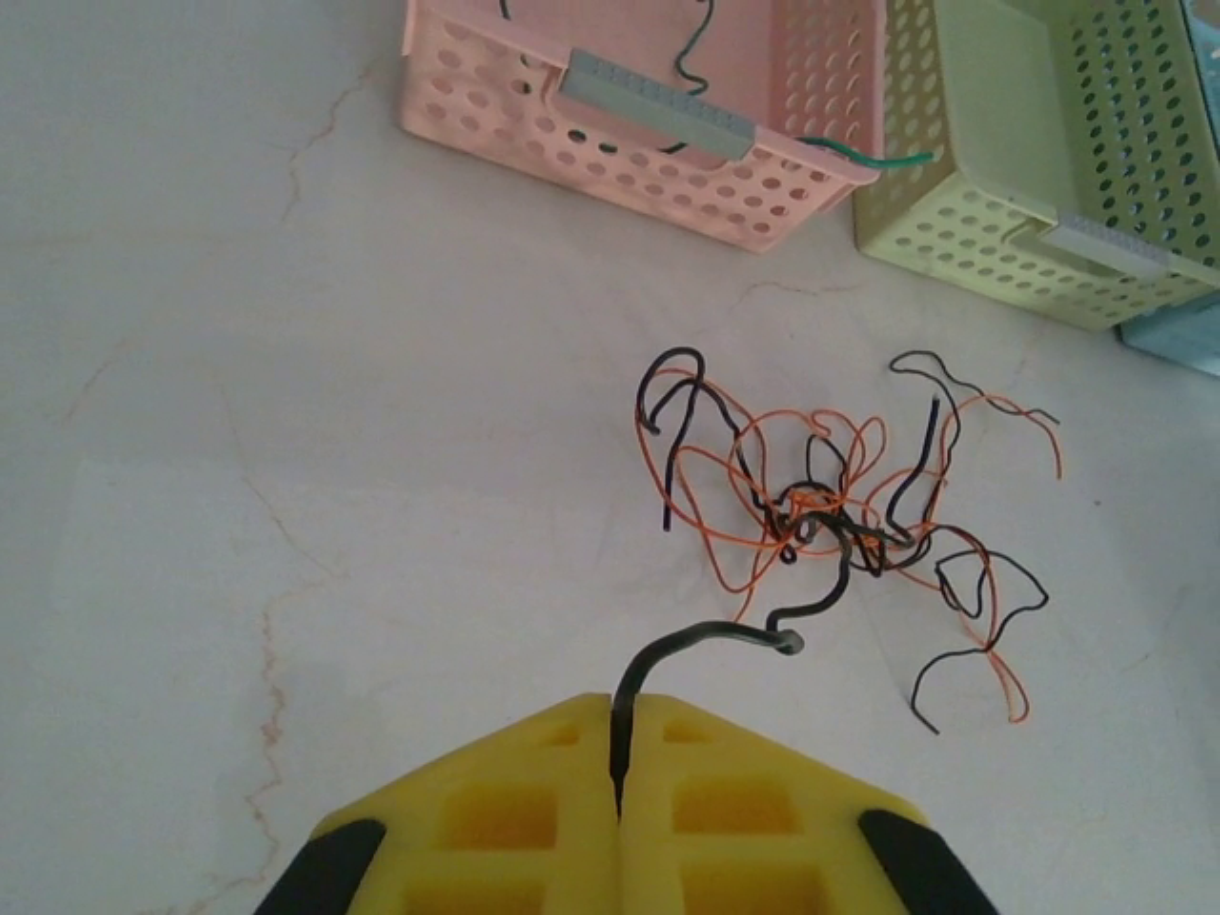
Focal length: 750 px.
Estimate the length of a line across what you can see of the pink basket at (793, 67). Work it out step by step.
Physical span ≈ 21.1 cm
Edges: (405, 125), (881, 125)
Span in the image = 881 - 405 = 476 px
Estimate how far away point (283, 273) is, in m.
0.296
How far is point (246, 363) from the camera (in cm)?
28.1
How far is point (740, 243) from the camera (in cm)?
38.1
